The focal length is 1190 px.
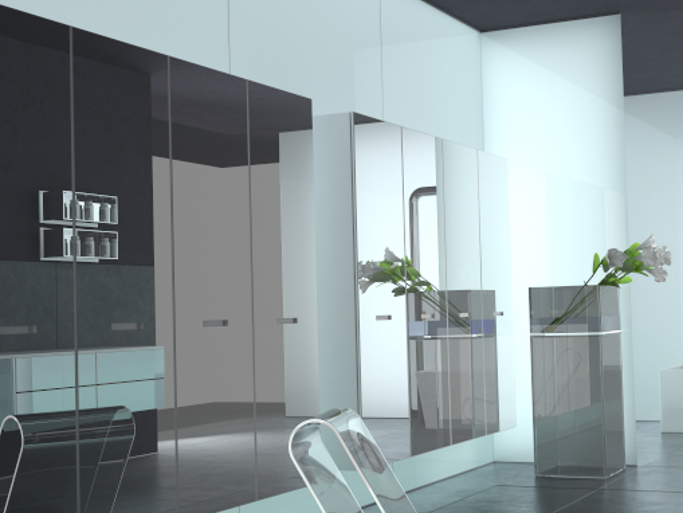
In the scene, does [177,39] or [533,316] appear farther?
[533,316]

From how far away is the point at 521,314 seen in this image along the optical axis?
10.2m

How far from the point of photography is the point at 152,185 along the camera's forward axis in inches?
219

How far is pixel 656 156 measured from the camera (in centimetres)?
1351

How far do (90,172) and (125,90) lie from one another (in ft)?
1.53

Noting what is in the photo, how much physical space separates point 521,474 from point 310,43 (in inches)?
154

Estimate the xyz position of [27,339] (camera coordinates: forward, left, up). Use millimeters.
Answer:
(4819, 1247, -329)

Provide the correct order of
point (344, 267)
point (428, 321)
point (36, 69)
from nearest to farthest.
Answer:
1. point (36, 69)
2. point (344, 267)
3. point (428, 321)

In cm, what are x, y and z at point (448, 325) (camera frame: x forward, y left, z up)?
(855, -78, -50)

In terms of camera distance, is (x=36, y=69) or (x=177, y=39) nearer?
(x=36, y=69)

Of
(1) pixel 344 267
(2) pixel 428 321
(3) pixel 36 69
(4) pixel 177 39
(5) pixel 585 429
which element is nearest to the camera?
(3) pixel 36 69

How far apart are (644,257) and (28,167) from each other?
541 cm

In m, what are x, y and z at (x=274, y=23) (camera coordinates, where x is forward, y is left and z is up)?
(7.38, 0.41, 1.44)

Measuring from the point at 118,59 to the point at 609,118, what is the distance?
218 inches

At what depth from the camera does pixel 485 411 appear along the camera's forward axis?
29.8 ft

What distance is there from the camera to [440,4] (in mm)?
9552

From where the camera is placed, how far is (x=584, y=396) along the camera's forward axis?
29.9 ft

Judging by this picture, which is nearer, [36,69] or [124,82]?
[36,69]

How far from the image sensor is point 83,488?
507 cm

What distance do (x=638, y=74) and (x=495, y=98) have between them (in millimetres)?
2855

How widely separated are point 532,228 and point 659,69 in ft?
10.4

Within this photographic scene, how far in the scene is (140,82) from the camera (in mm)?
5531

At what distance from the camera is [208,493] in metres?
5.85
